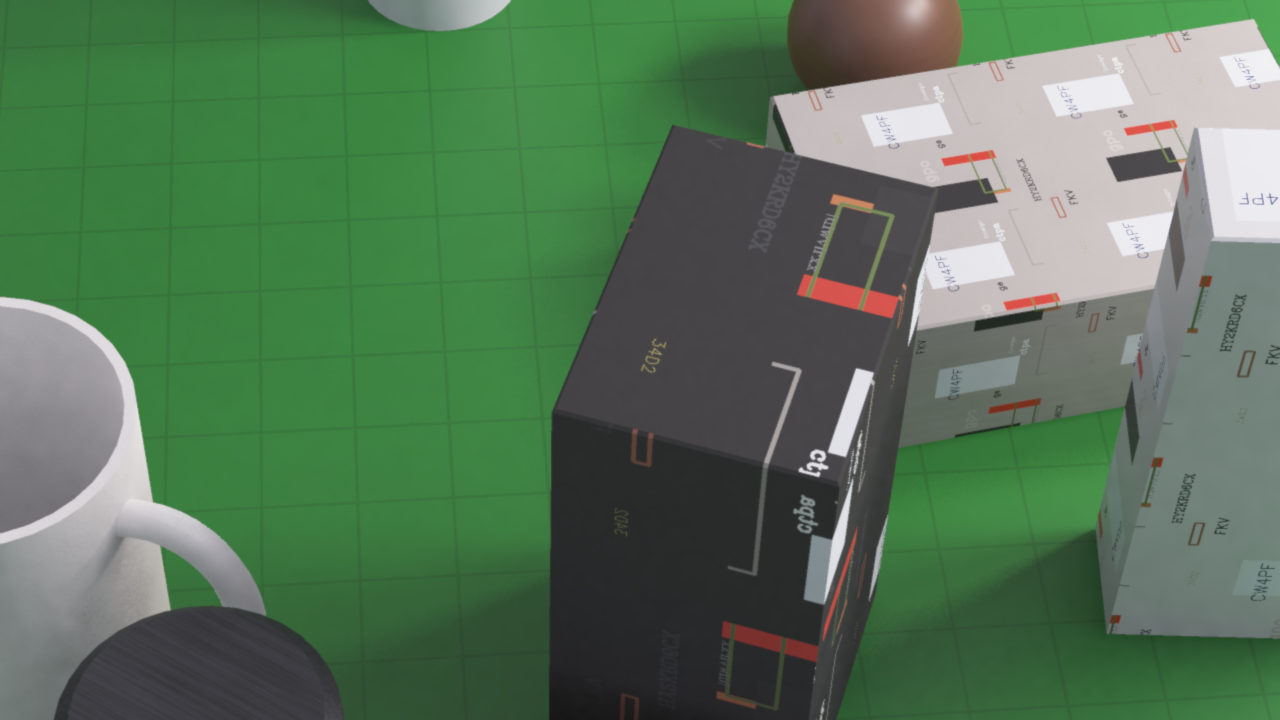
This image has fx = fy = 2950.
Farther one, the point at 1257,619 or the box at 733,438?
the point at 1257,619

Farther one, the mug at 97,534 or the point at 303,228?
the point at 303,228

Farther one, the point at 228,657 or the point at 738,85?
the point at 738,85

